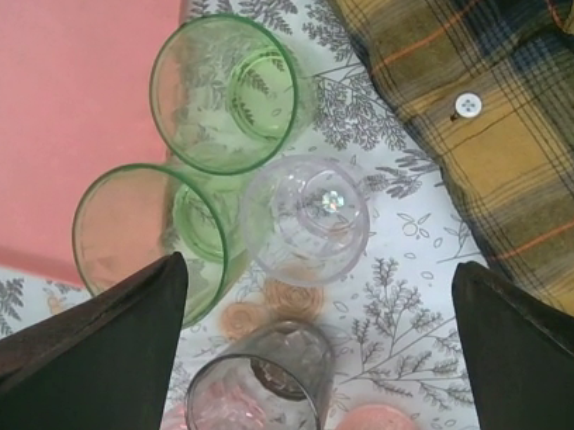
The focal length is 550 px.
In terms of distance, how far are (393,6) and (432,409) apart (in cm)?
23.6

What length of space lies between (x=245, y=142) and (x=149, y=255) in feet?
0.306

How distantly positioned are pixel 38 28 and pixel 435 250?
28.7 centimetres

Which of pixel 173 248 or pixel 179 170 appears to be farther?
pixel 173 248

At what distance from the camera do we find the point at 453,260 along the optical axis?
31.4cm

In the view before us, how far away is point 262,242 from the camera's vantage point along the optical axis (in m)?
0.276

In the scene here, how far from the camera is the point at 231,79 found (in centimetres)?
32.8

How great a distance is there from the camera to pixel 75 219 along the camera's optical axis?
0.908ft

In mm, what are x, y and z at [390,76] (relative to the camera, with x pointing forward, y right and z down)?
(276, 53, -70)

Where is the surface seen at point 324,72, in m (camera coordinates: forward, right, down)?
(0.315, 0.022, -0.082)

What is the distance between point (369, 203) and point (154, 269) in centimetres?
20.5

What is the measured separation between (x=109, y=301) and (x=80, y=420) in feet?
0.089

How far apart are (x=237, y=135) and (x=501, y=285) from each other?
22.4 centimetres

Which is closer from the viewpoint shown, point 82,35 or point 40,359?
point 40,359

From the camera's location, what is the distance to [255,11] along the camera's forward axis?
1.049 feet

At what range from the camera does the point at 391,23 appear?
26.8 centimetres

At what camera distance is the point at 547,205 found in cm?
26.1

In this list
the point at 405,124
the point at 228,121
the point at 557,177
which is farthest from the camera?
the point at 228,121

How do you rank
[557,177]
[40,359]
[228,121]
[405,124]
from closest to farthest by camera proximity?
[40,359], [557,177], [405,124], [228,121]

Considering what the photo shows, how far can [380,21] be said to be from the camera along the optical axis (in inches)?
10.67

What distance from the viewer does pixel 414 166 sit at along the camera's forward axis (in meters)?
0.310

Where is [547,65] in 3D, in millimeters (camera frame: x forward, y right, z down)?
(247, 122, -70)

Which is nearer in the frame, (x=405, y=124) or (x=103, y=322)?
(x=103, y=322)
